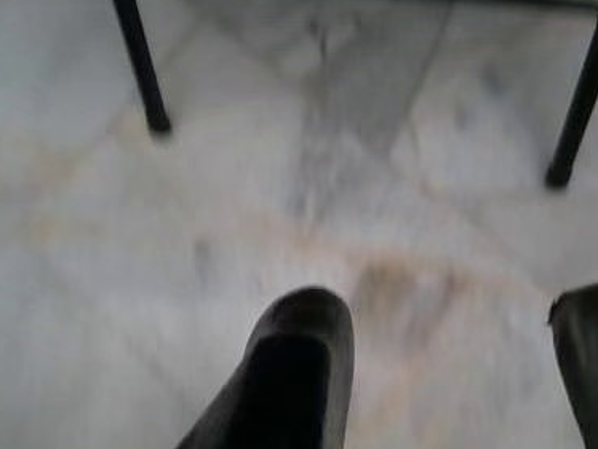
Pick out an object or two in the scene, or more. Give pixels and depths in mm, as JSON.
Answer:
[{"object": "chair legs", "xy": [123, 8], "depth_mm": 620}]

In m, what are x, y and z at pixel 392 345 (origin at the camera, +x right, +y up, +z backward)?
(0.095, -0.124, -0.649)

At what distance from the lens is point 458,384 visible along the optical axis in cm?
63.1

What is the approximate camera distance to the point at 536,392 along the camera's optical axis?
615 millimetres

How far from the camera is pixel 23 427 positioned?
0.703 meters

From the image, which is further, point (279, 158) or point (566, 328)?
point (279, 158)

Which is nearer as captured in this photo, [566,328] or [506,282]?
[566,328]

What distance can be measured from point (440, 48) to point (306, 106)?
15.7 cm

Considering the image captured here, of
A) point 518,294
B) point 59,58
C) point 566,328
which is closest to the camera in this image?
point 566,328

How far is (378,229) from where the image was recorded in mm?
669

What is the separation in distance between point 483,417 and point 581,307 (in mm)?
576

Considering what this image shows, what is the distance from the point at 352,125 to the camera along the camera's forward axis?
2.263ft

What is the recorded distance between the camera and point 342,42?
709 mm

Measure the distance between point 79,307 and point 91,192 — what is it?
4.95 inches

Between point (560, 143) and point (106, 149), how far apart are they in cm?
48.5

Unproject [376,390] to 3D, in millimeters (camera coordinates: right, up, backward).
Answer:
(79, -169, -646)

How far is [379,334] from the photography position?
2.142 ft

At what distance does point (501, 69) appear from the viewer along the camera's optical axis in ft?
2.205
